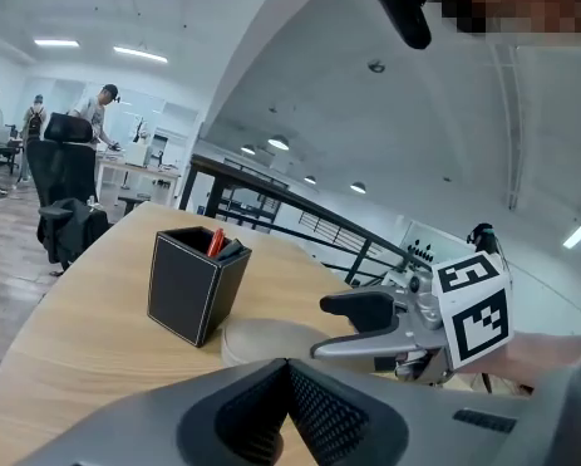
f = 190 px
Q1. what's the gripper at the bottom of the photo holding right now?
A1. nothing that i can see

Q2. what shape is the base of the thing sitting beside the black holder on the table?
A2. it's rounded, like a flat disc.

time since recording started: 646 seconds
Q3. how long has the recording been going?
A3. 646 seconds

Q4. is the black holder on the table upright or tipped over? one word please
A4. upright

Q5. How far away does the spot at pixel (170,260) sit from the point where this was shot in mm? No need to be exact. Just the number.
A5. 187

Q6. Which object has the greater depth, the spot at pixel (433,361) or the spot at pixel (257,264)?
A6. spot at pixel (257,264)

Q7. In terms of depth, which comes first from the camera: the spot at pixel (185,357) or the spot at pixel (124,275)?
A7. spot at pixel (185,357)

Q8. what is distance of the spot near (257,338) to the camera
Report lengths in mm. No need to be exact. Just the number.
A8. 187

